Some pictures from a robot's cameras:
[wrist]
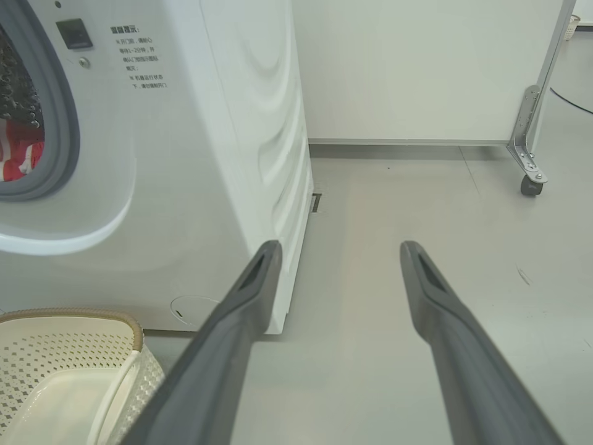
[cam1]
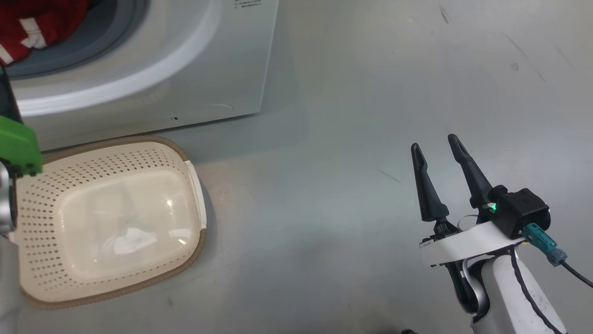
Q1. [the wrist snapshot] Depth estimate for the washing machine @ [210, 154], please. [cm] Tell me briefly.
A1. Around 29.8 cm.

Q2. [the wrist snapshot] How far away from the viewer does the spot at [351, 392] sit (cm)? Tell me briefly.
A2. Estimated at 44.1 cm.

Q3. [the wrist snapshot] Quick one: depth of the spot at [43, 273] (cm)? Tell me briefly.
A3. 47.1 cm or so.

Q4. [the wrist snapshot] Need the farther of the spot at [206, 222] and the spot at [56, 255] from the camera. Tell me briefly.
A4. The spot at [56, 255], I'd say.

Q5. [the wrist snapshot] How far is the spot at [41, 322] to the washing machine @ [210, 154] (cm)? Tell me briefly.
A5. 41.7 cm or so.

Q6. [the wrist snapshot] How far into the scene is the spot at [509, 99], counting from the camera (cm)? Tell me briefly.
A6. That's 74.0 cm.

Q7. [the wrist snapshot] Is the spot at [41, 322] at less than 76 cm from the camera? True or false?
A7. True.

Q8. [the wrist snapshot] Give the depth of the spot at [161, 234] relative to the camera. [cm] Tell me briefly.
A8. The camera is 37.7 cm from the spot at [161, 234].

